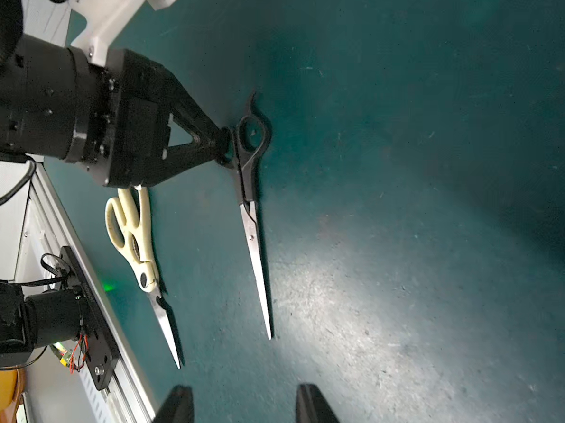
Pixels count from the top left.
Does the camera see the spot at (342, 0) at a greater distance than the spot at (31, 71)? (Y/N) Y
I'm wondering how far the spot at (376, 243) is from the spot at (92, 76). Approximately 6.7 in.
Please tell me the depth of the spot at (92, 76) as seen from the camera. Depth: 5.8 in.
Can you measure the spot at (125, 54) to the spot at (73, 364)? About 16.9 in.
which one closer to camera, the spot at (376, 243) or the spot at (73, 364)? The closer one is the spot at (376, 243).
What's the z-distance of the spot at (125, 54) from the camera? Somewhere near 5.9 in.
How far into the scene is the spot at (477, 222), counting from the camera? Depth: 6.5 in.
